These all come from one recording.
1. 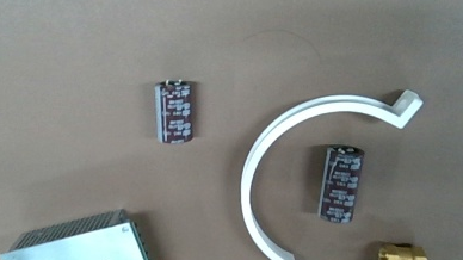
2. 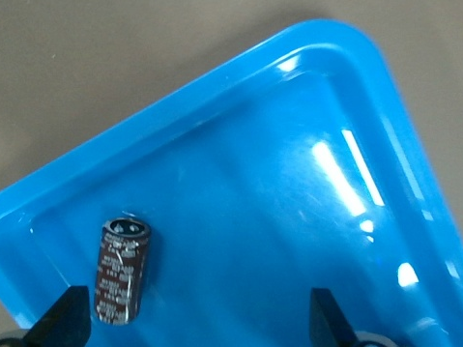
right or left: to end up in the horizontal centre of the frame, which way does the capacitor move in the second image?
Right
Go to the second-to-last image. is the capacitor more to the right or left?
Right
